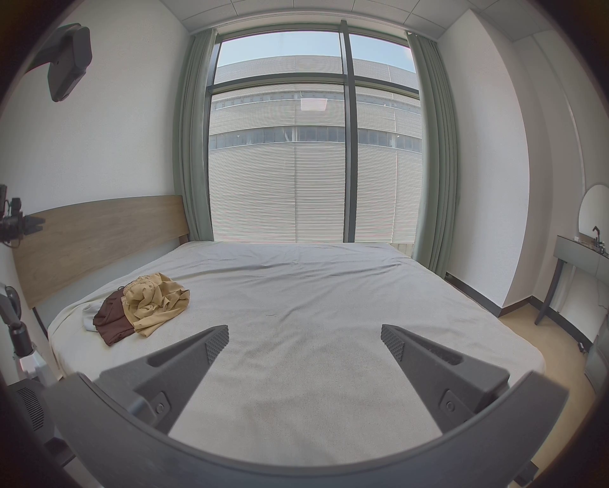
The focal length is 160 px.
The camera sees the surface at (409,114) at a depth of 1.2 m.
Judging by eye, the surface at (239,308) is 0.6 m from the camera.
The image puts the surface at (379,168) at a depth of 1.4 m.
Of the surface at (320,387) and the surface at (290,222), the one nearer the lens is the surface at (320,387).
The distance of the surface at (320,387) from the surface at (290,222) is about 1.4 m.
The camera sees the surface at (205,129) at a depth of 1.3 m.
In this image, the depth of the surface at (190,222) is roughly 1.4 m.
